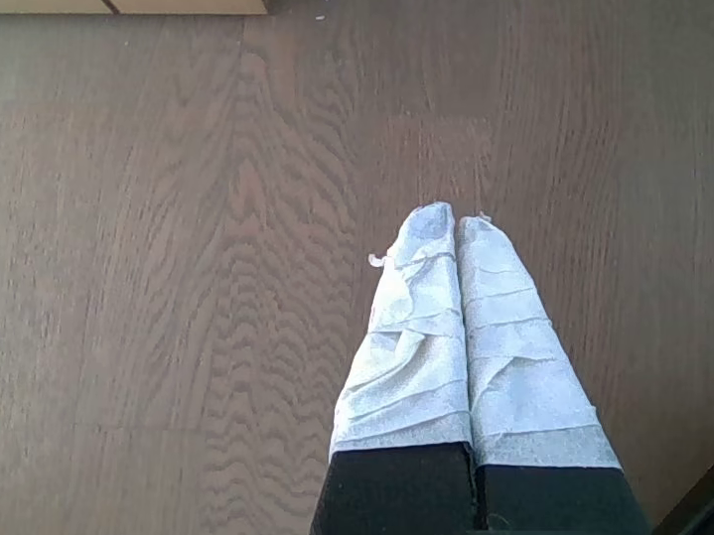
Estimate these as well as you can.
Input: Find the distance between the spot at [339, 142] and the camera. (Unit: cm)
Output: 68 cm
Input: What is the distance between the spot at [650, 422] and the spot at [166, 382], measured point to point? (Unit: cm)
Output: 49 cm
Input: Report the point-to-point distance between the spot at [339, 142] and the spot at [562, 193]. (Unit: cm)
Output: 24 cm
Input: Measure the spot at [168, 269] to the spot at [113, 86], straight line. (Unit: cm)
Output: 21 cm
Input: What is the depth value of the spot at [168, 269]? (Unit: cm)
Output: 68 cm
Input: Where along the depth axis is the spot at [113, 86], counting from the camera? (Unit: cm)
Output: 70 cm
